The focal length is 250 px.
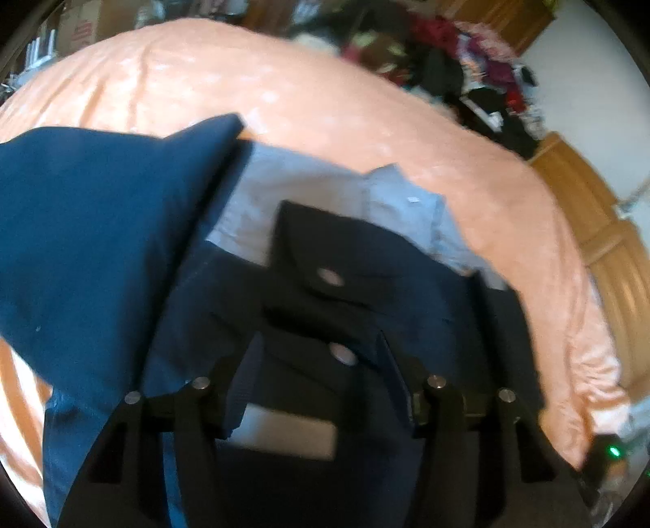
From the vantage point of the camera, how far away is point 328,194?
0.234m

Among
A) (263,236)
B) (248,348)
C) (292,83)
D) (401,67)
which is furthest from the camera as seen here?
(401,67)

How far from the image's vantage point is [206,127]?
165mm

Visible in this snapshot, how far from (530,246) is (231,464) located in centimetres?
75.9

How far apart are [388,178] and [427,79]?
3.986 ft

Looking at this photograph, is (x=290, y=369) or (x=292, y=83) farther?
(x=292, y=83)

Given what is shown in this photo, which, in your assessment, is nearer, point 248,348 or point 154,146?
point 248,348

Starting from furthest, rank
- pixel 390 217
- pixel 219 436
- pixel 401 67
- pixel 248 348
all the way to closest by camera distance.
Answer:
pixel 401 67, pixel 390 217, pixel 248 348, pixel 219 436

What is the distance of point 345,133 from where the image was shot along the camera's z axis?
0.334 m

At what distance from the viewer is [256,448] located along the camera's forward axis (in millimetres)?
101

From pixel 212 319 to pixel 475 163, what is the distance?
0.845 m

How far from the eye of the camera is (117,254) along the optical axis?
98 millimetres

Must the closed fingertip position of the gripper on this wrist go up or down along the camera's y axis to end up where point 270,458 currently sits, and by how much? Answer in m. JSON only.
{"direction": "down", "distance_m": 0.064}

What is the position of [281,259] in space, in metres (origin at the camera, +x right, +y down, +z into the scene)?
(-0.027, -0.007, 0.165)

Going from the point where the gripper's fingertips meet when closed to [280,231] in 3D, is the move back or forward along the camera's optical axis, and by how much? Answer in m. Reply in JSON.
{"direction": "forward", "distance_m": 0.049}

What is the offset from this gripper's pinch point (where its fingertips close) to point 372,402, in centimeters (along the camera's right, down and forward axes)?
(3.2, 5.0, 1.0)

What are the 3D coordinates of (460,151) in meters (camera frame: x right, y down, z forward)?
(0.424, -0.364, 0.626)

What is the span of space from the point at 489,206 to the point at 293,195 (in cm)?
52.4

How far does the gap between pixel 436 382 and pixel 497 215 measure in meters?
0.591

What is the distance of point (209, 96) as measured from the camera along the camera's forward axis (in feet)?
0.794

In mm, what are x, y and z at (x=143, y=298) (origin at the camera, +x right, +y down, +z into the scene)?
(-91, 15, 102)

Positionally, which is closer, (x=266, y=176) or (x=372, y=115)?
(x=266, y=176)

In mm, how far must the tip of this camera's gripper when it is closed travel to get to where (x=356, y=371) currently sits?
40

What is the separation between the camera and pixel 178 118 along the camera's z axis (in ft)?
0.653

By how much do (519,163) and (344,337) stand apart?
4.350 feet

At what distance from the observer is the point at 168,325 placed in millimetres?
112

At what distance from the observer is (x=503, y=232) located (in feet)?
1.510
